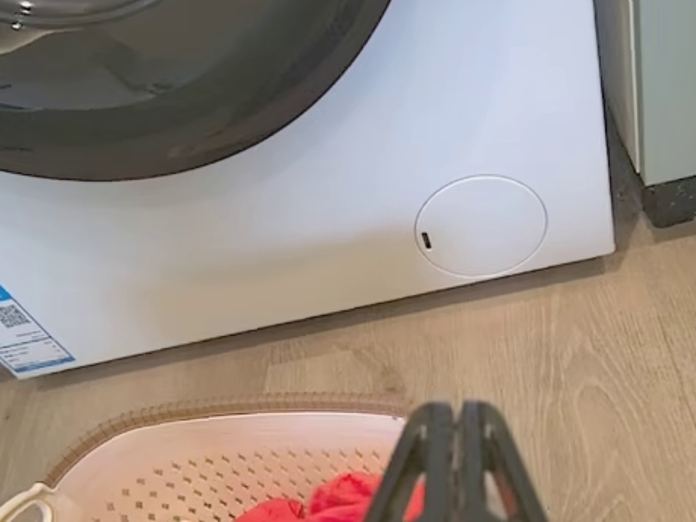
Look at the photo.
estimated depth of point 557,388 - 61 cm
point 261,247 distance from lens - 65 cm
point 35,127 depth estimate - 55 cm
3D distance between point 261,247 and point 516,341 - 24 cm
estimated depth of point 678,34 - 53 cm
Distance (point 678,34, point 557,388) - 29 cm
